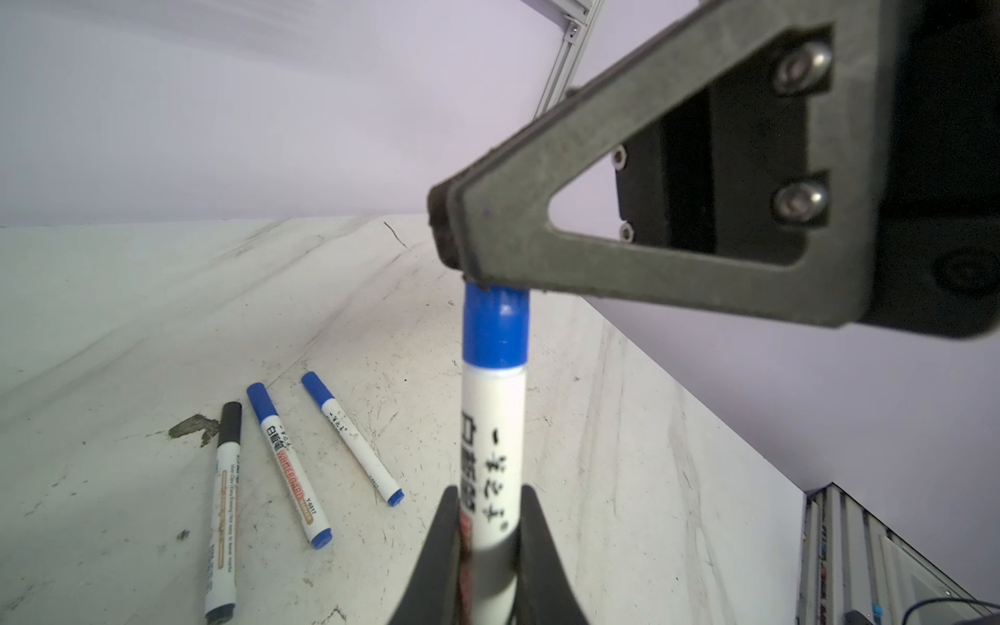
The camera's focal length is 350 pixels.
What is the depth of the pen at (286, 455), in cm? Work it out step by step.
True size ≈ 13.7 cm
Opposite edges: (256, 383), (324, 545)
Size in the image = √((324 − 256)² + (545 − 383)²) = 176 px
Depth = focal length × true size ÷ size in the image = 350 × 13.7 ÷ 176 = 27.2 cm
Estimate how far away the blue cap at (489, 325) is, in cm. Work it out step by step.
True size ≈ 1.3 cm
Opposite edges: (463, 324), (528, 328)
Size in the image = √((528 − 463)² + (328 − 324)²) = 65 px
Depth = focal length × true size ÷ size in the image = 350 × 1.3 ÷ 65 = 7.0 cm
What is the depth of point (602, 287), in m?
0.064
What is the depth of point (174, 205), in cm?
40.5
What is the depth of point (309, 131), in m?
0.456
